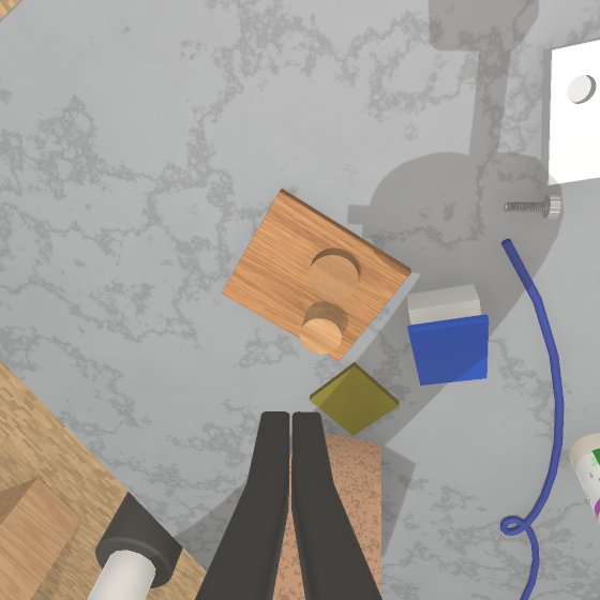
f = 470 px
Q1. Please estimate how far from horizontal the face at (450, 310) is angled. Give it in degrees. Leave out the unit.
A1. 1

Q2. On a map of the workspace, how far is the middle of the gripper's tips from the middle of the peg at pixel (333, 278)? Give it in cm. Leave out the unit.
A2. 3.0

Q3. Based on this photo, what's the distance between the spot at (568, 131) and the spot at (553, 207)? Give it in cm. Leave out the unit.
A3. 4.4

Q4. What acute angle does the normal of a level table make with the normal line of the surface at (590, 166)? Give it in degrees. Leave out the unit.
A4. 0

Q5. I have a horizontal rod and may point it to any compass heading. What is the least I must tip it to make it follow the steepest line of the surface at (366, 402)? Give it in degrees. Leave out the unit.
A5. 0

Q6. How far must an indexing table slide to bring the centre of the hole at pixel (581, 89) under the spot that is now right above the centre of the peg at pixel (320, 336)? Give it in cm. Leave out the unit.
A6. 20.6

